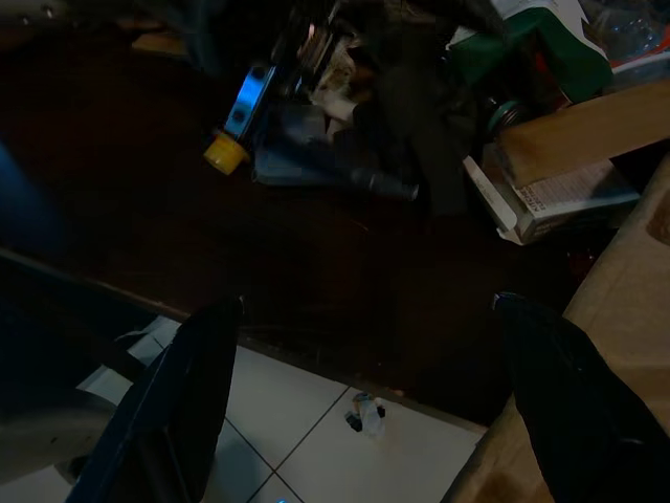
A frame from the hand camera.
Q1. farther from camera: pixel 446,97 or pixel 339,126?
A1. Pixel 339,126

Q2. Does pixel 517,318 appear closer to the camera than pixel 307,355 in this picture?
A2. Yes

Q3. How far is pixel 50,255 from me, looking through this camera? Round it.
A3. 0.26m

